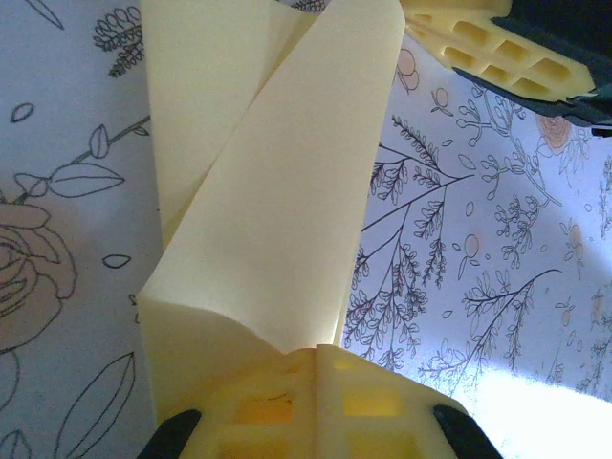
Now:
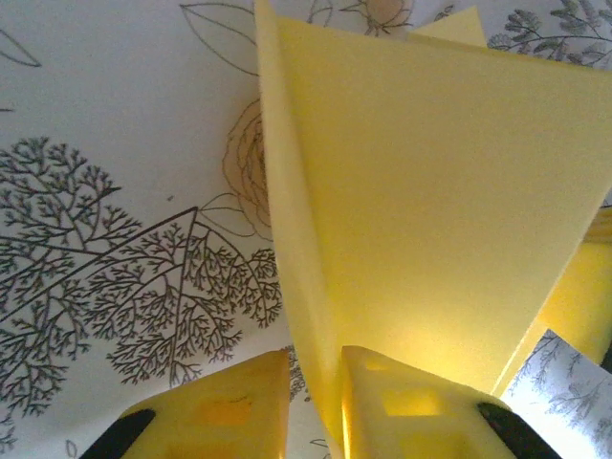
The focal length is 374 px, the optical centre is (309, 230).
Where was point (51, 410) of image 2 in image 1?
out of view
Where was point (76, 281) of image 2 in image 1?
out of view
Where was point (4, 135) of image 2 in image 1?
out of view
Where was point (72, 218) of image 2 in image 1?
out of view
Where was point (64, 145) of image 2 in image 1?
out of view
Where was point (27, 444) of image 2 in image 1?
out of view
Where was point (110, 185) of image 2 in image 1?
out of view
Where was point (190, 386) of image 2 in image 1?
on the gripper
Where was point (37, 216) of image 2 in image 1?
out of view
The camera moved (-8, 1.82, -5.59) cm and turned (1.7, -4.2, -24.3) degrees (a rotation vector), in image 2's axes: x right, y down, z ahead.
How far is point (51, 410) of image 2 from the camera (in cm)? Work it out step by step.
In image 1: out of view, so can't triangulate
Depth ≈ 8.5 cm
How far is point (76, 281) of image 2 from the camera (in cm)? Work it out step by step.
In image 1: out of view, so can't triangulate
Depth ≈ 8.3 cm
